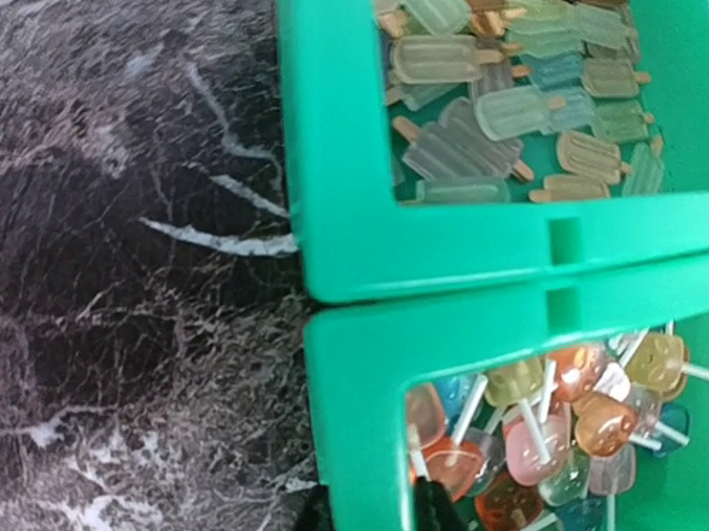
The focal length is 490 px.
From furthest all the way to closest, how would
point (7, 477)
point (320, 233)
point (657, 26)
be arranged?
point (657, 26), point (7, 477), point (320, 233)

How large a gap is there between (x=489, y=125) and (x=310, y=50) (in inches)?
3.61

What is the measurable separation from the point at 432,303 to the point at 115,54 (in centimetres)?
11.8

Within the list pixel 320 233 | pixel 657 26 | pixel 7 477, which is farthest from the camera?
pixel 657 26

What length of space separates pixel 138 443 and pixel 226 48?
0.115 metres

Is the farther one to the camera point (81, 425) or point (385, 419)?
point (81, 425)

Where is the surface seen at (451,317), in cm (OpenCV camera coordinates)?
(1.2, 0.7, 6.1)

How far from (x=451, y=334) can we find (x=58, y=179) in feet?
0.371

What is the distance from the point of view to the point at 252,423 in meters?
0.130

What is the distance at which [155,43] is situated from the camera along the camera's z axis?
0.402ft

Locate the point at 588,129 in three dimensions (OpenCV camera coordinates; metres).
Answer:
(0.083, -0.047, 0.154)

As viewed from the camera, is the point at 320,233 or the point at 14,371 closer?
the point at 320,233

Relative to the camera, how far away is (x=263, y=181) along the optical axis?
0.131 metres

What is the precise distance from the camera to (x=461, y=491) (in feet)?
0.416

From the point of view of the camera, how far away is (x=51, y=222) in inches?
4.55

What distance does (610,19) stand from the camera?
15.2 cm

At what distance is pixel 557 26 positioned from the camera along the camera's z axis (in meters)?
0.146

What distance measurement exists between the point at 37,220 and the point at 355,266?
10.5 centimetres

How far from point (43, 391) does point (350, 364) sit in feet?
0.344

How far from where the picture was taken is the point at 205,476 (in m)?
0.126

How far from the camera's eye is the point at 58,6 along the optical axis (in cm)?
11.4

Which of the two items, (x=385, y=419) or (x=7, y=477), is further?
(x=7, y=477)

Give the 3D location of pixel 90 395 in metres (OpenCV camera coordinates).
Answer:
(-0.073, 0.036, 0.118)
